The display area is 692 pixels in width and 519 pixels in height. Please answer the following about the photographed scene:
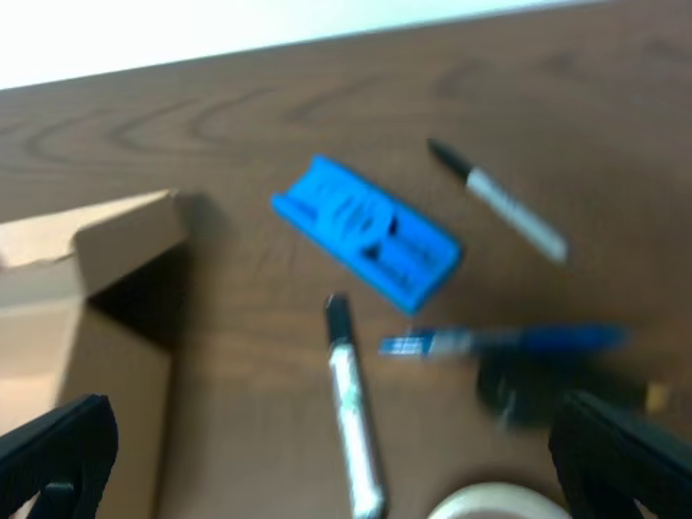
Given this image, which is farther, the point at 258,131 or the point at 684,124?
the point at 258,131

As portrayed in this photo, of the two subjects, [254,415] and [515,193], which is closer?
[254,415]

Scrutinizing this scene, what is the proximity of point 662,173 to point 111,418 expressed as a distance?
358 mm

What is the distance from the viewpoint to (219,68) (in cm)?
48.2

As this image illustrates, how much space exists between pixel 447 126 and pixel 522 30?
12.2 cm

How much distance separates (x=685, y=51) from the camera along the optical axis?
365mm

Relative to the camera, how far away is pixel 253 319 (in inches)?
13.26

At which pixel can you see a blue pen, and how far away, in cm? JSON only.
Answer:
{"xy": [503, 342], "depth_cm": 29.0}

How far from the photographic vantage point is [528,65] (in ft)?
1.289

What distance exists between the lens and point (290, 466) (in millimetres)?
284

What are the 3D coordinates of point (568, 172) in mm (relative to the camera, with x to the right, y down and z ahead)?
(158, -62, 338)

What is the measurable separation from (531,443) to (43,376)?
345mm

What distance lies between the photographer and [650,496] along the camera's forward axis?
6.9cm

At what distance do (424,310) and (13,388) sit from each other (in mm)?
318

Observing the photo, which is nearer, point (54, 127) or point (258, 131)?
point (258, 131)

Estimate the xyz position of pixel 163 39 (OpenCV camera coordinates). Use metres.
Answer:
(-0.194, -0.234, 0.487)

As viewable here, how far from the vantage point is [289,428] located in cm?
29.5

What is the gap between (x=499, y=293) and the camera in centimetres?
30.7
